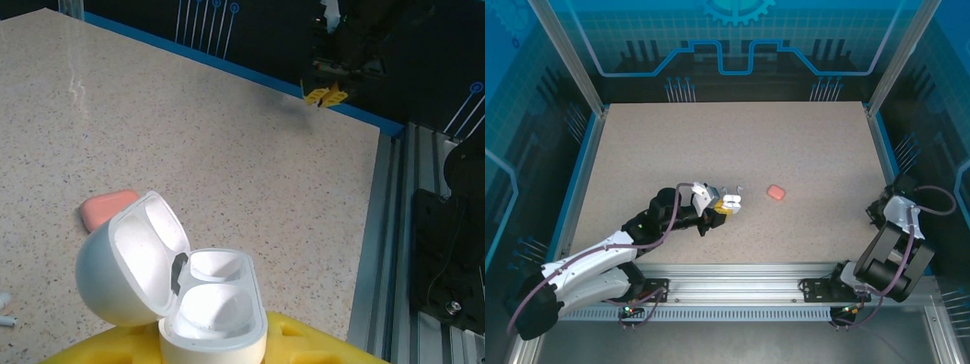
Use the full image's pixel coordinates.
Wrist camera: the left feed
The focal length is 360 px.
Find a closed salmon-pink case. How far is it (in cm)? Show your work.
Location: (106, 209)
Edges: (83, 220), (125, 190)
Apparent size = sqrt((125 - 83)**2 + (220 - 190)**2) = 52 px
True size ~ 5.1 cm
Distance from the camera = focal length * true size / apparent size = 360 * 5.1 / 52 = 35.3 cm
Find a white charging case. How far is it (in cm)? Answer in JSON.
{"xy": [211, 351], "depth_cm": 6.0}
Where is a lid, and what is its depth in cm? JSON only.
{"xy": [130, 260], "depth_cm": 6.5}
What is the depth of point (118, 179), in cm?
40.7
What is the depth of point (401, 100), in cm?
62.1
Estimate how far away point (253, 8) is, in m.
0.64
